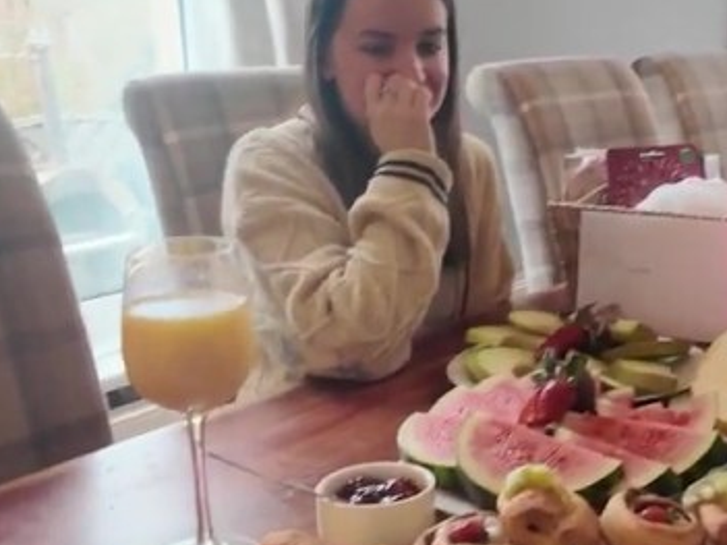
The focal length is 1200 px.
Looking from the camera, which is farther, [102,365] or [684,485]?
[102,365]

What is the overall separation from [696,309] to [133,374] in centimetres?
54

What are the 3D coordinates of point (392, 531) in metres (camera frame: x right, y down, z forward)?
(0.02, 0.16, 0.75)

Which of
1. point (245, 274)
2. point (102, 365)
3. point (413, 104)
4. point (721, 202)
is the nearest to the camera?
point (245, 274)

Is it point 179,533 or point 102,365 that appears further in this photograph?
point 102,365

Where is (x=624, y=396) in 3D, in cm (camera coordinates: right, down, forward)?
(21, 10, 94)

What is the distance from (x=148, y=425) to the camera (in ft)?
7.69

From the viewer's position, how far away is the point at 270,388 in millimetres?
1314

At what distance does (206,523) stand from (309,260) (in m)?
0.52

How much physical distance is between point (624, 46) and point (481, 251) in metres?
2.20

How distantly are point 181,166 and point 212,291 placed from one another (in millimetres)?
855

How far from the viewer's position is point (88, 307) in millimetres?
2412

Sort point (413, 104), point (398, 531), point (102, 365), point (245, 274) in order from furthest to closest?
point (102, 365) > point (413, 104) > point (245, 274) > point (398, 531)

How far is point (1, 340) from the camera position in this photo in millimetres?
1166

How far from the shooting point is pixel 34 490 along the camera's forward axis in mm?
913

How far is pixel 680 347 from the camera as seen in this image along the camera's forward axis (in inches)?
42.4

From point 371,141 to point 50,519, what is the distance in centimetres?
72

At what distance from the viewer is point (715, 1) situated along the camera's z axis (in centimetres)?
402

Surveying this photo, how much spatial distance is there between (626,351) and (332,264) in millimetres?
332

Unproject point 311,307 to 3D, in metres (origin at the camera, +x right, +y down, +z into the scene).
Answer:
(-0.05, 0.03, 1.18)

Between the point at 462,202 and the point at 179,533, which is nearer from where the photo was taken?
the point at 179,533

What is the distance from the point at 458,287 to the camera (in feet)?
4.87

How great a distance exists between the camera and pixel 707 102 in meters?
2.36
